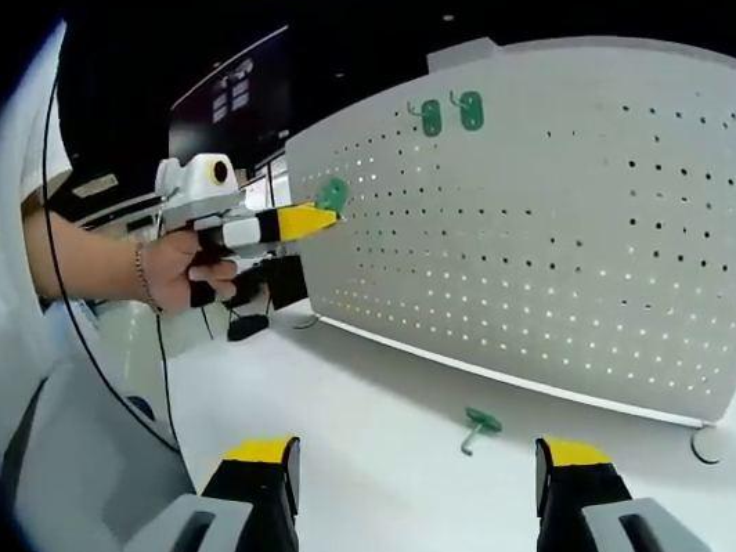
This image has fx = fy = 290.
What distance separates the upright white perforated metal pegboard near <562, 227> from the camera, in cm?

22.6

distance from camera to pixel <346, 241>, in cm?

46.7

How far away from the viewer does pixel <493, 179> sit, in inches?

10.5

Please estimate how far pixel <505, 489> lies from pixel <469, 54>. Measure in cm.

322.2

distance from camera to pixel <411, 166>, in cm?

33.5

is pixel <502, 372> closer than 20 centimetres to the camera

no

